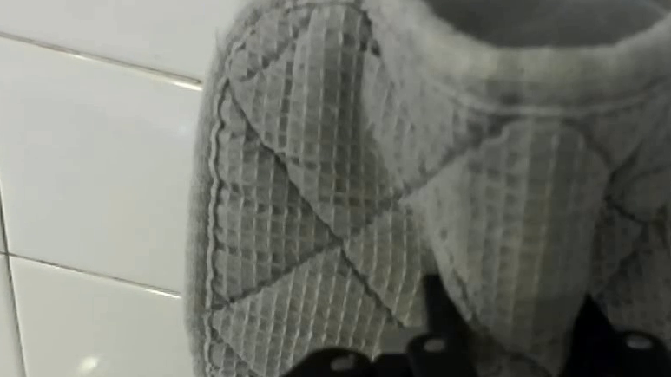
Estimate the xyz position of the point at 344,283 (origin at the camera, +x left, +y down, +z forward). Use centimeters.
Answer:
(-0.2, 2.5, 16.6)

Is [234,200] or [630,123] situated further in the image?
[234,200]

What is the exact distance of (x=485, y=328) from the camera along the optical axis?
13.8cm

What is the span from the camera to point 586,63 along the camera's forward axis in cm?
10.0

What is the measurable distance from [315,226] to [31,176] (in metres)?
0.20

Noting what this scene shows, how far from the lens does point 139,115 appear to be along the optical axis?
0.28 metres

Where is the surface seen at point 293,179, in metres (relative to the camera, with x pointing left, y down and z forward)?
(0.010, -0.002, 0.155)

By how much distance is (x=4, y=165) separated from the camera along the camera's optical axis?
0.994 feet

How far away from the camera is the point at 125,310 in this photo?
1.084ft

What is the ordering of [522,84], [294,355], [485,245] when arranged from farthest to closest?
[294,355] > [485,245] > [522,84]

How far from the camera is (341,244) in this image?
0.16 metres

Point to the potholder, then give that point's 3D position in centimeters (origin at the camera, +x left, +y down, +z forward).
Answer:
(299, 209), at (0.9, 0.5, 15.9)

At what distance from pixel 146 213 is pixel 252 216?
151 millimetres

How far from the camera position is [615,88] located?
101mm

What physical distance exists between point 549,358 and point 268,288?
7.5 centimetres

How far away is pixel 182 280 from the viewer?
0.31 meters

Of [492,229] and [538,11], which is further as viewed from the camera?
[538,11]

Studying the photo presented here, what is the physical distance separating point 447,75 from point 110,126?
0.681ft
